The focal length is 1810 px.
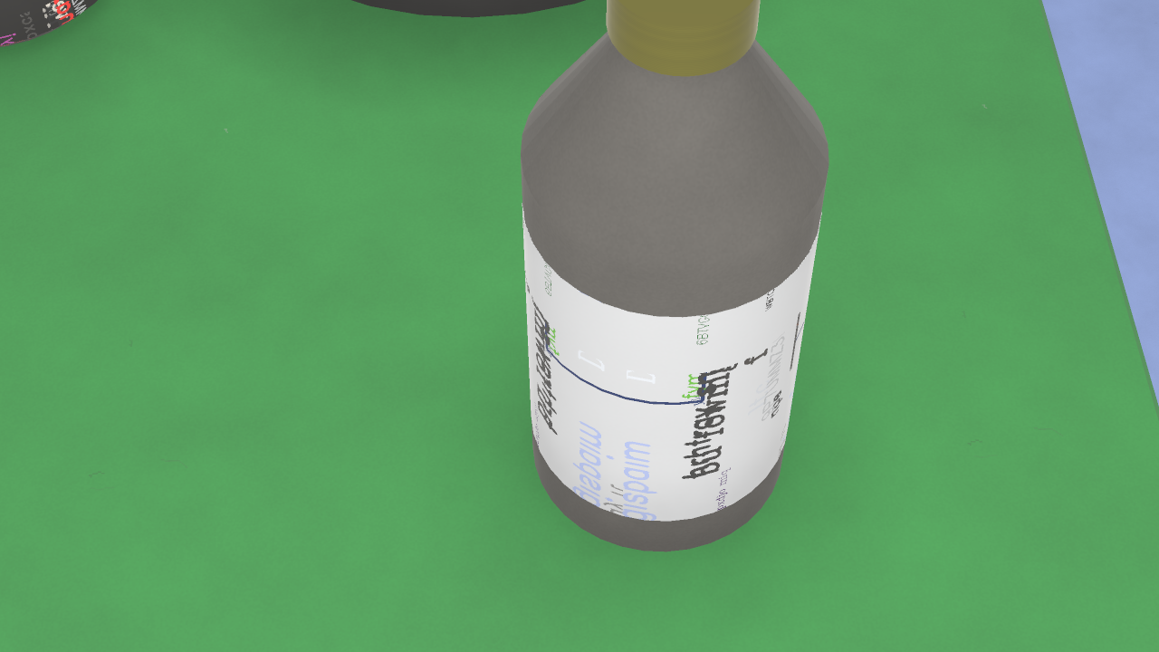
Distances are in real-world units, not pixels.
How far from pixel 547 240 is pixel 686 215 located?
3.5 centimetres

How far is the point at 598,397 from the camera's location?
16.19 inches

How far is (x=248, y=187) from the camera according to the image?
53.3 cm

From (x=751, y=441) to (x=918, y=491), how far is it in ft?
0.205

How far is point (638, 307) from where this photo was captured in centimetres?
38.0

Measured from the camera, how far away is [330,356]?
0.495 meters

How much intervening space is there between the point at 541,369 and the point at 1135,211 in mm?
1007

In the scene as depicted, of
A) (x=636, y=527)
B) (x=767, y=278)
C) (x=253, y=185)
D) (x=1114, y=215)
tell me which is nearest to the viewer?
(x=767, y=278)

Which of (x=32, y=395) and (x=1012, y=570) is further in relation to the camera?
(x=32, y=395)

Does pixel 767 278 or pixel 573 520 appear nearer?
pixel 767 278

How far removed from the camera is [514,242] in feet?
1.706

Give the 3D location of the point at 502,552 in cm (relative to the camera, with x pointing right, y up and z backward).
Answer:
(-2.0, -5.7, -45.8)

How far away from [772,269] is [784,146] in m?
0.027

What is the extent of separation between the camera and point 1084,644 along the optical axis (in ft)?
1.449

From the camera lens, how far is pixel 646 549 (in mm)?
457

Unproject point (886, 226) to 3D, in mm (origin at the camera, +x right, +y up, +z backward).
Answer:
(89, 29, -523)

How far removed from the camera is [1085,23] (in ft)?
4.784
